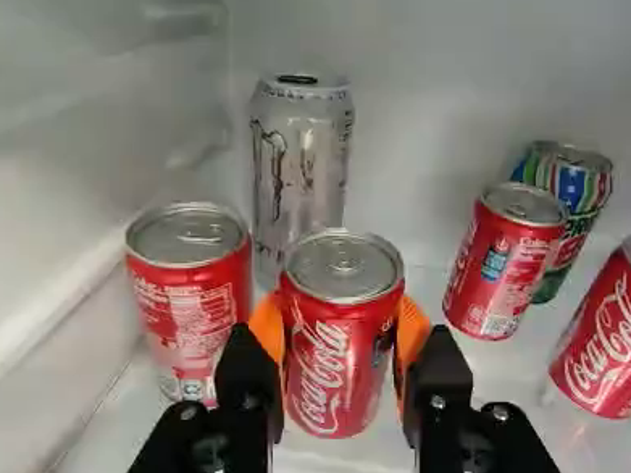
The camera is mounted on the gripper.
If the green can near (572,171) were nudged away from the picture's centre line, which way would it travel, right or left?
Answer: Right.
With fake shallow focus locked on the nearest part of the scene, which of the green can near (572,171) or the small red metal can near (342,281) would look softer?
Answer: The green can.
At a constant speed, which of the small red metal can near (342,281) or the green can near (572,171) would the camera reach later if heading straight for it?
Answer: The green can.
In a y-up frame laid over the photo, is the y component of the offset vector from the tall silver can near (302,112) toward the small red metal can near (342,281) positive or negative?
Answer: Negative.
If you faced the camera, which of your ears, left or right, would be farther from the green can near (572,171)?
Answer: Right.
